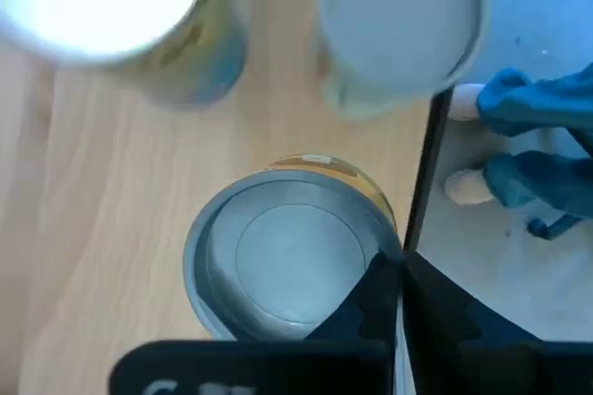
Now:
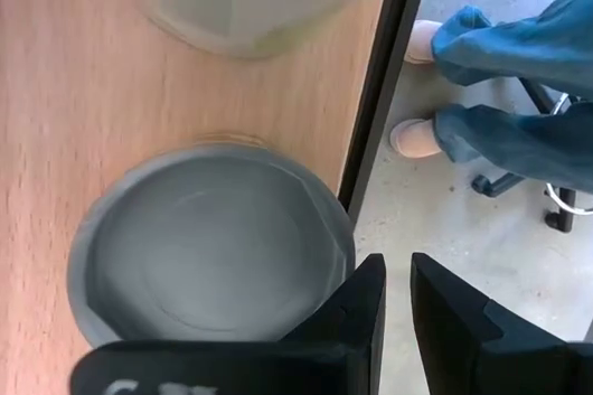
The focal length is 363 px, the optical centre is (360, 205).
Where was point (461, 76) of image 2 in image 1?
[507, 128]
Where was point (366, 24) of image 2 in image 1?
[426, 102]
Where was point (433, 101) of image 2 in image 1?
[482, 153]
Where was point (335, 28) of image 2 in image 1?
[410, 106]
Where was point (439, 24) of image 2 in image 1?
[481, 85]
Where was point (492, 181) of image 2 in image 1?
[549, 224]
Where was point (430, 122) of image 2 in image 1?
[481, 171]
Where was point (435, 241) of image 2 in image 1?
[495, 285]
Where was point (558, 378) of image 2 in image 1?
on the gripper
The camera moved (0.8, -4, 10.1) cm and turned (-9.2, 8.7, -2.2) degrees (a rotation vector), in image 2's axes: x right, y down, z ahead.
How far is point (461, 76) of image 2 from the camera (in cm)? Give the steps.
Same point in image 1: (507, 128)
Lens distortion: small
Corrected for the turn = (507, 128) rotated by (9.2, -8.7, 2.2) degrees = (455, 75)
Disparity in x = 455 - 461 = -6 px, too small to triangulate
Depth: about 95.2 cm
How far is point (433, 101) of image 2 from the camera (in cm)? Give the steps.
Same point in image 1: (482, 153)
Lens distortion: small
Corrected for the turn = (482, 153) rotated by (9.2, -8.7, 2.2) degrees = (429, 99)
Disparity in x = 429 - 433 = -4 px, too small to triangulate
Depth: about 105.1 cm
